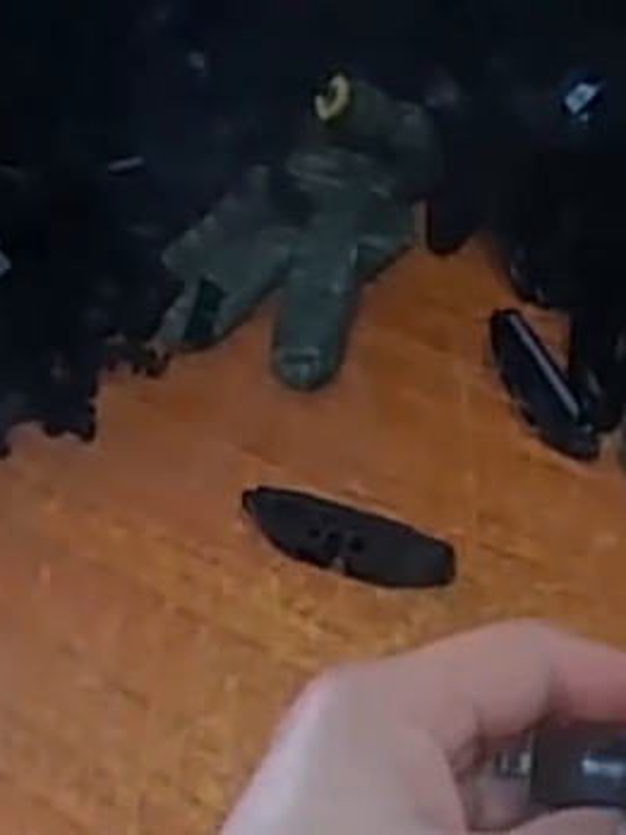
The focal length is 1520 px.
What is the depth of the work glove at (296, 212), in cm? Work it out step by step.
Edges: (342, 73), (178, 350)
True size ≈ 13.7 cm
Apparent size = √((342 - 178)² + (350 - 73)²) = 322 px
Depth = focal length · true size / apparent size = 1520 · 13.7 / 322 = 64.7 cm
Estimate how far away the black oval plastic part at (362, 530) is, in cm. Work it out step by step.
Edges: (241, 504), (455, 574)
True size ≈ 7.9 cm
Apparent size = √((455 - 241)² + (574 - 504)²) = 225 px
Depth = focal length · true size / apparent size = 1520 · 7.9 / 225 = 53.4 cm
